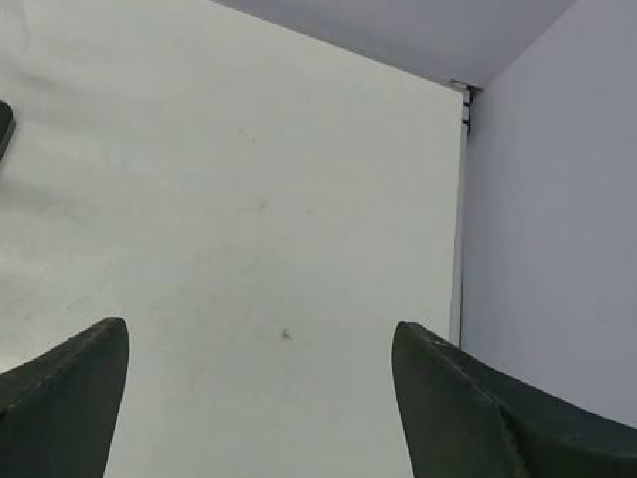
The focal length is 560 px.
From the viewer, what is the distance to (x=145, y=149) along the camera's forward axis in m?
0.57

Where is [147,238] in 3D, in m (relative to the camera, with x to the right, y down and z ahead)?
(-0.167, -0.001, 0.533)

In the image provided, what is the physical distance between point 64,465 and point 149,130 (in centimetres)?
52.1

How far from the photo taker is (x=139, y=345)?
494 millimetres

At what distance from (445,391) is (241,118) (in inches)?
21.70

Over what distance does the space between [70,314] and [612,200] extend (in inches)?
19.41

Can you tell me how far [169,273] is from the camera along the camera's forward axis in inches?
20.80

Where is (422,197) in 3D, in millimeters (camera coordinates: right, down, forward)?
(121, -48, 669)

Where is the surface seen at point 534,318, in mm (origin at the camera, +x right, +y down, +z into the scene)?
(211, 79, 562)

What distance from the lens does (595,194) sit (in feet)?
1.75

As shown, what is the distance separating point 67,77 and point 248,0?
0.24 m

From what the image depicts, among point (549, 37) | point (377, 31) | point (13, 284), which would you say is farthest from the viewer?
point (377, 31)

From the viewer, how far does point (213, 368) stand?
1.672ft

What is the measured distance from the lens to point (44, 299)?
47.9cm

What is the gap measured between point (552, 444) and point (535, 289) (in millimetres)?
537

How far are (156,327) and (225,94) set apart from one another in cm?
27.7

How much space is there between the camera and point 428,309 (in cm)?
61.5

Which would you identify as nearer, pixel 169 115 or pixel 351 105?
pixel 169 115

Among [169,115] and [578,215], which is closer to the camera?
[578,215]

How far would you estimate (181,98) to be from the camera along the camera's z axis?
23.79 inches

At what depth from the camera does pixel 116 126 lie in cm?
56.5

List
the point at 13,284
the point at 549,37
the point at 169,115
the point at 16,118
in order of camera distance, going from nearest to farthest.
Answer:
the point at 13,284 → the point at 16,118 → the point at 169,115 → the point at 549,37

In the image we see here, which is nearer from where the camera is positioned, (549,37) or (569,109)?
(569,109)
